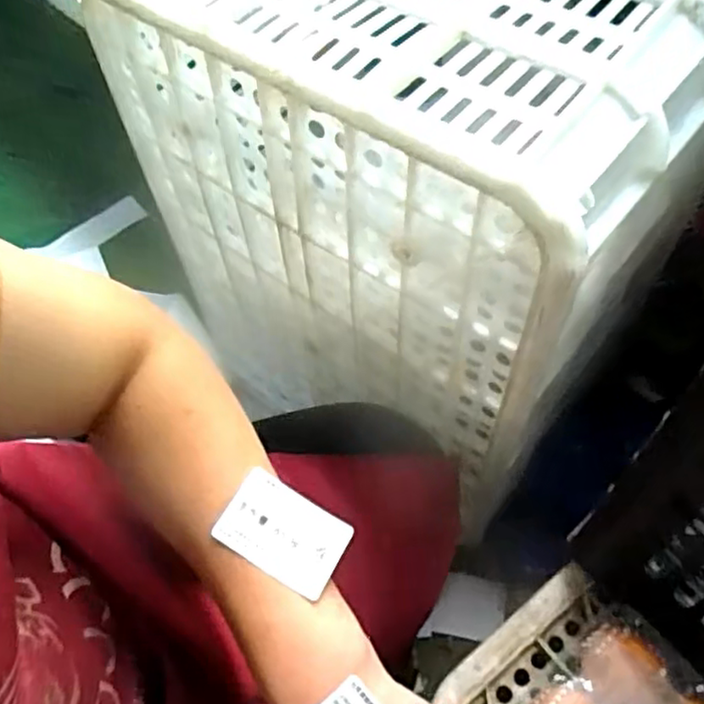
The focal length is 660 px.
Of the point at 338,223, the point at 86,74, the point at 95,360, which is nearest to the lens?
the point at 95,360

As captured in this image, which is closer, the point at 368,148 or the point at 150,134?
the point at 368,148

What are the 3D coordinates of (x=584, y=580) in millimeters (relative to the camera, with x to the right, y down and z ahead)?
(174, 170, 498)

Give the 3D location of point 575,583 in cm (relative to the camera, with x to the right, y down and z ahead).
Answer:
(16.5, 17.1, 49.4)

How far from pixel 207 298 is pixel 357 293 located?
0.892ft

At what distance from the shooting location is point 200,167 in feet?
1.701

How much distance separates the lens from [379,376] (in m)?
0.583

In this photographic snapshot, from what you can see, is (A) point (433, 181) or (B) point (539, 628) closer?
(A) point (433, 181)

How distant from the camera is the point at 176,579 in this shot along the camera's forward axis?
1.480 feet

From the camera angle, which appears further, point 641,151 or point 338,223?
point 338,223

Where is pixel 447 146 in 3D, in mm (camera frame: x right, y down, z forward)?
(50, -108, 345)

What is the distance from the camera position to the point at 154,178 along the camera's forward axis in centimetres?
61.4

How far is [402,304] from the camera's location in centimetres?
47.6

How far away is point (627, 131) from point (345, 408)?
0.268 metres

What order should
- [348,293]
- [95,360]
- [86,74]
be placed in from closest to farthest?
[95,360] < [348,293] < [86,74]

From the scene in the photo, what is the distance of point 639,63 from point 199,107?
0.287 metres

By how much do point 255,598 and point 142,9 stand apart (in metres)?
0.372

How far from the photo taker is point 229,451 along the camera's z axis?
1.122 ft

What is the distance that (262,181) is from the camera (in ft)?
1.662

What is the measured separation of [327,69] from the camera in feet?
1.251

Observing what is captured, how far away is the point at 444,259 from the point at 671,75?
0.543 ft

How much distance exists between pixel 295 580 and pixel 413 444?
6.36 inches

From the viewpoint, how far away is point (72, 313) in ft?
1.026
